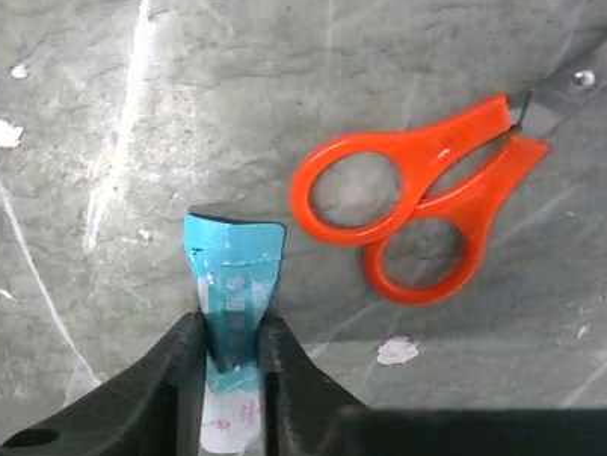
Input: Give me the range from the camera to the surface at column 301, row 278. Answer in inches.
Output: 5.6 in
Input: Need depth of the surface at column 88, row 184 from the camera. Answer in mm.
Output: 131 mm
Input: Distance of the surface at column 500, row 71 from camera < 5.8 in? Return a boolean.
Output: true
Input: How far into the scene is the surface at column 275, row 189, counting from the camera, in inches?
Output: 5.1 in
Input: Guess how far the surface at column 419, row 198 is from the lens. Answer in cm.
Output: 12.5 cm
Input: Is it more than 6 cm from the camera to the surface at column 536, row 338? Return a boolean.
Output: true
